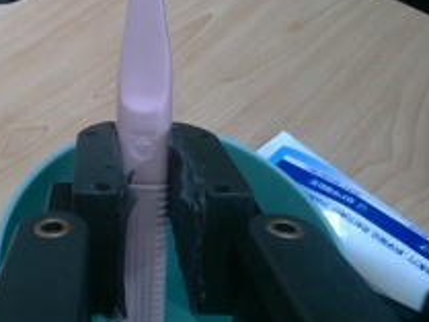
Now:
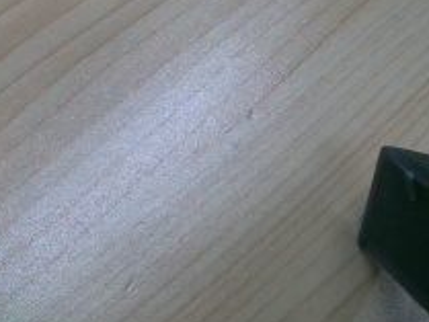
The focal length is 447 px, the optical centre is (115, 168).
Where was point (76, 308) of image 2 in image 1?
out of view
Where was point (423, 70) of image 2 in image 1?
out of view
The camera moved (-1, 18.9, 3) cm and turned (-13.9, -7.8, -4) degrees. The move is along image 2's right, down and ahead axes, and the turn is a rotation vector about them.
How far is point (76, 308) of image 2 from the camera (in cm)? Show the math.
In image 1: out of view, so can't triangulate
Depth ≈ 9.2 cm
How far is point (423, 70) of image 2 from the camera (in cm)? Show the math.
In image 1: out of view, so can't triangulate
Depth ≈ 11.6 cm
